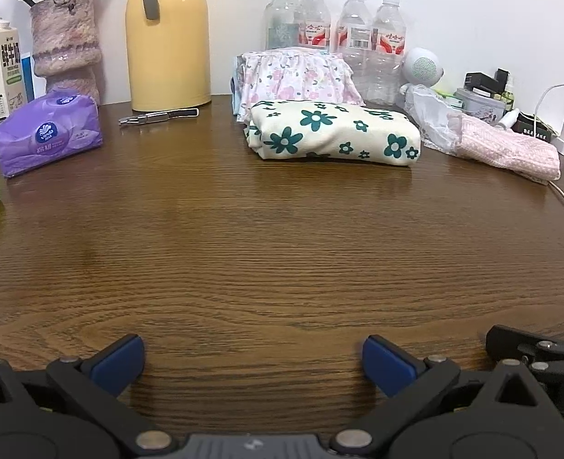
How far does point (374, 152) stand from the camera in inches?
12.92

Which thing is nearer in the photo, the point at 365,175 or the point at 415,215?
the point at 415,215

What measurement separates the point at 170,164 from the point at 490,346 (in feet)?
0.99

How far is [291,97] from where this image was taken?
15.62 inches

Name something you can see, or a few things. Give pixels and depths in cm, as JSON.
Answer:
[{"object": "yellow thermos jug", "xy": [167, 36], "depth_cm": 43.7}, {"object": "tissue pack", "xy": [48, 139], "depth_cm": 30.8}, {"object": "wooden desk", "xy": [258, 257], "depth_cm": 20.5}, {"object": "vase", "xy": [65, 44], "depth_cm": 43.6}]

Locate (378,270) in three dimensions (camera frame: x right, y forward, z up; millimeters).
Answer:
(59, 203, -24)

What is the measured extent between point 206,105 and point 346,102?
0.23m

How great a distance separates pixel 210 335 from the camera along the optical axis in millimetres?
153

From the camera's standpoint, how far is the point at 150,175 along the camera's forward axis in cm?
29.9

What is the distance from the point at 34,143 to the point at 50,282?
0.23 m

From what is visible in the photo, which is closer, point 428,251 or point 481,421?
point 481,421

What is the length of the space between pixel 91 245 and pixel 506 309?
273mm

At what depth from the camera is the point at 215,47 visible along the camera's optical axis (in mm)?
558

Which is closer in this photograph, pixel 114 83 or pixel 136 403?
pixel 136 403

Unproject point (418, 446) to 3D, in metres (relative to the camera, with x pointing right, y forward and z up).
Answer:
(0.027, 0.052, -0.040)

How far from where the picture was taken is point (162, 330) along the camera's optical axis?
0.15m

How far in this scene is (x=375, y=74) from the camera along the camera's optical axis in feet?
1.92

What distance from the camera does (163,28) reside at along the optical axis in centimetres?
42.7
